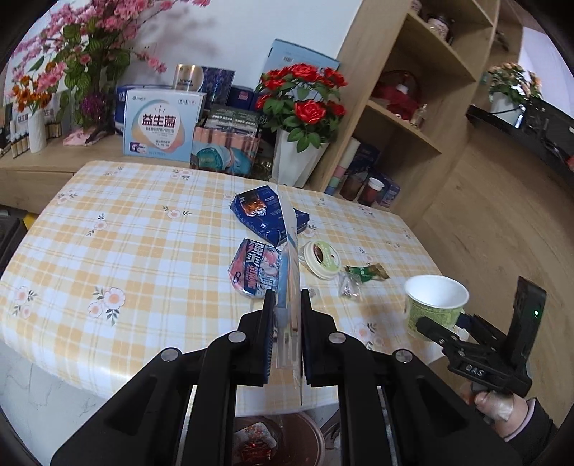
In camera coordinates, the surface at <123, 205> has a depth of 39 centimeters.
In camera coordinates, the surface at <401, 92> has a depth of 67 centimeters.
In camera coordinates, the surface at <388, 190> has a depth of 88 centimeters.
